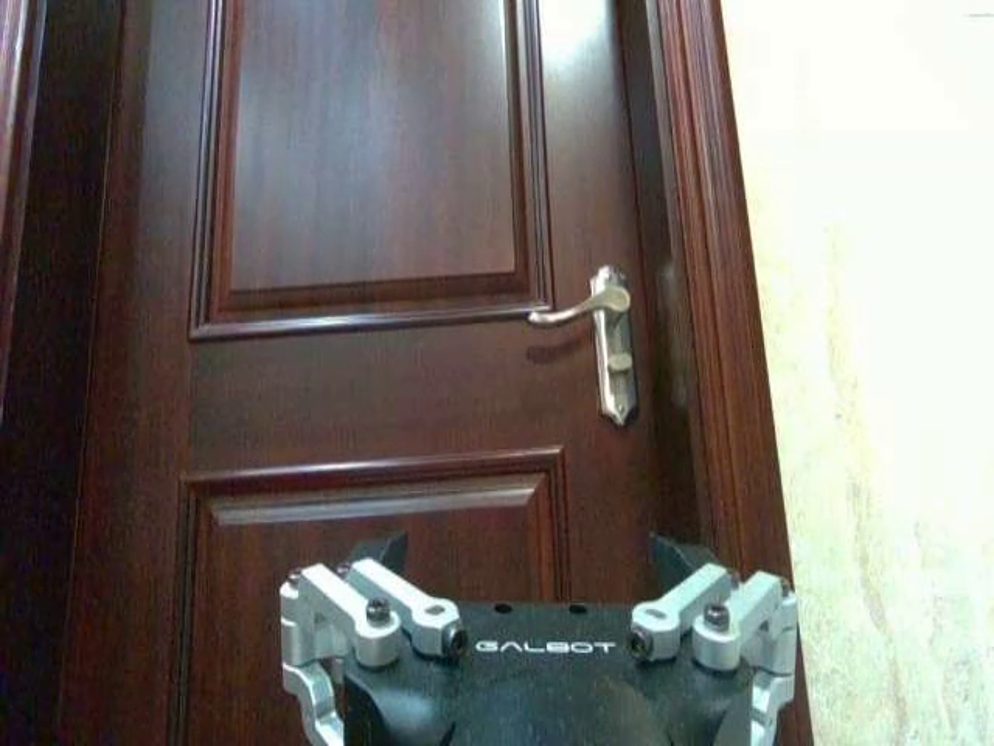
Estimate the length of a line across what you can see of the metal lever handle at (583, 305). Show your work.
Physical size ~ 11.5 cm
Edge pixels: (529, 316), (629, 296)
Size in the image = sqrt((629 - 529)**2 + (316 - 296)**2) = 102 px
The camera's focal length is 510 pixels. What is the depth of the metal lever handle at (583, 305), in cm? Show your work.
Depth = focal length * physical size / size in the image = 510 * 11.5 / 102 = 57.5 cm
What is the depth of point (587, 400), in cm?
59.5
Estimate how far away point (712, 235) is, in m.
0.532
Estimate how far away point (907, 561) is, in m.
0.476
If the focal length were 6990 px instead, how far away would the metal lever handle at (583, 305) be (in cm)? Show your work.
Depth = focal length * physical size / size in the image = 6990 * 11.5 / 102 = 788.1 cm
